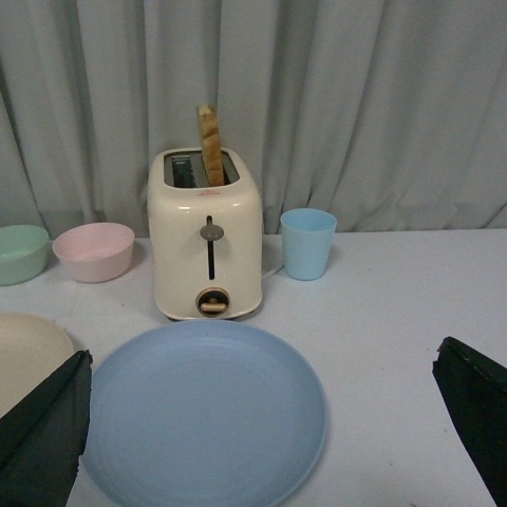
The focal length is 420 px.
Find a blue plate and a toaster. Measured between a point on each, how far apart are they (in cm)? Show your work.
Blue plate: pixel (207, 411), depth ≈ 40.4 cm
Toaster: pixel (205, 226), depth ≈ 44.3 cm
Offset in the image plane ≈ 18.1 cm
Depth offset = 44.3 - 40.4 = 3.9 cm
Straight-line distance = √(offset in the image plane² + depth offset²) = √(18.1² + 3.9²) = 18.5 cm
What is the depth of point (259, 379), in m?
0.435
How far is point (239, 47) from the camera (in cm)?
54.1
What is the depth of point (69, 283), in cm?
61.6
